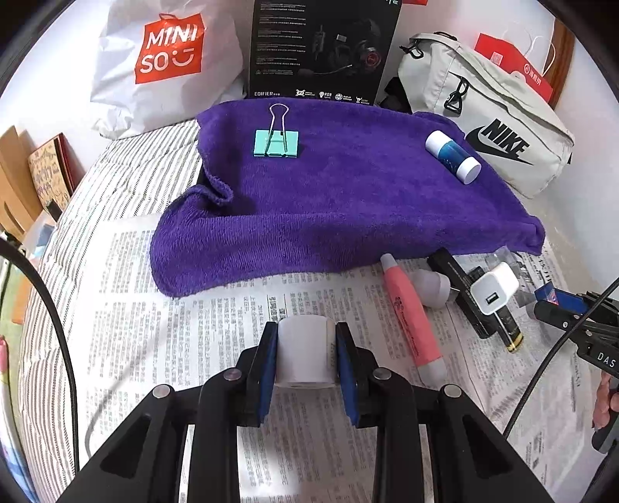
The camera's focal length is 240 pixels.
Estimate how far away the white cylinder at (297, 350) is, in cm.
10.5
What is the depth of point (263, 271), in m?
0.141
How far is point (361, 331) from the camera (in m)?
0.134
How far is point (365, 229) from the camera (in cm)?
13.2
